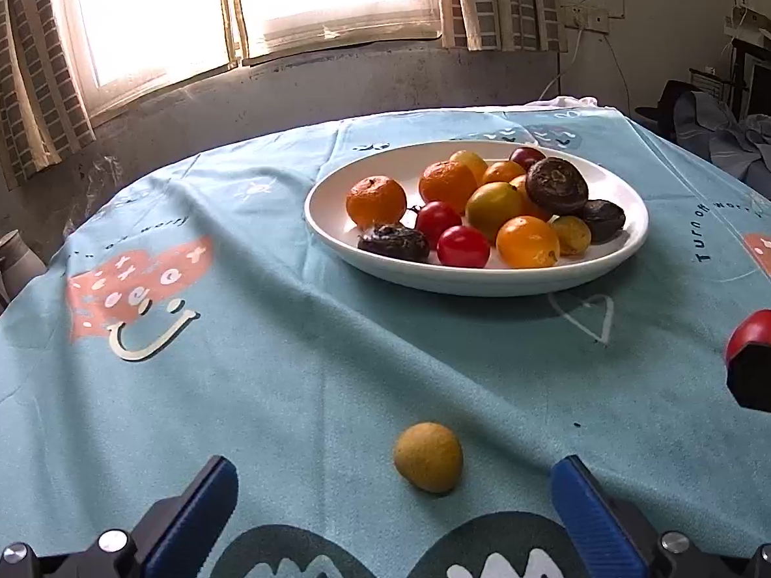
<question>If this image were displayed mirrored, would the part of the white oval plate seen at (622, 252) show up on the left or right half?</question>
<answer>Left</answer>
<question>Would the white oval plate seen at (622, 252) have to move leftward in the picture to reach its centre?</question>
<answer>Yes</answer>
